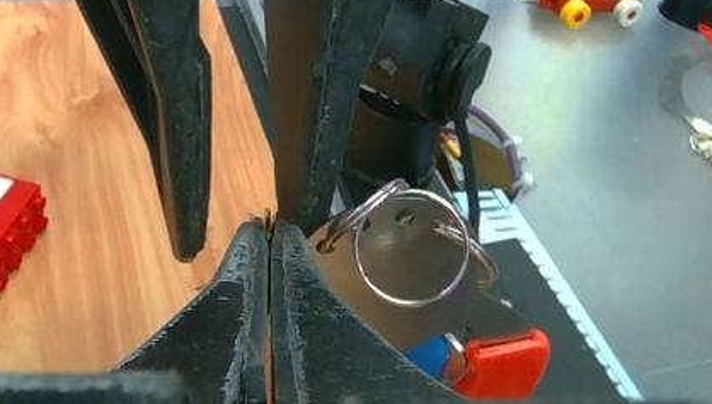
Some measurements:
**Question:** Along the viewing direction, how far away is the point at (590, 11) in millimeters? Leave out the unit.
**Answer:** 740

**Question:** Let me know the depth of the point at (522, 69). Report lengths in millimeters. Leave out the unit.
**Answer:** 665

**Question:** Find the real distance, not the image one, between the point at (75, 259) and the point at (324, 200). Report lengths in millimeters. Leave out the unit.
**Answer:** 300

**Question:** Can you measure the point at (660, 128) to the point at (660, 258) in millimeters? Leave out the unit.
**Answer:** 163

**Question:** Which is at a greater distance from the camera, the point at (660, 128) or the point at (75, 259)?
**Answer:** point at (660, 128)

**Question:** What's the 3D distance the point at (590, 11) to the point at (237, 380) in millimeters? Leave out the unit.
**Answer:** 737

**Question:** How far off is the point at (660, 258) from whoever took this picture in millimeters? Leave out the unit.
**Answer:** 511

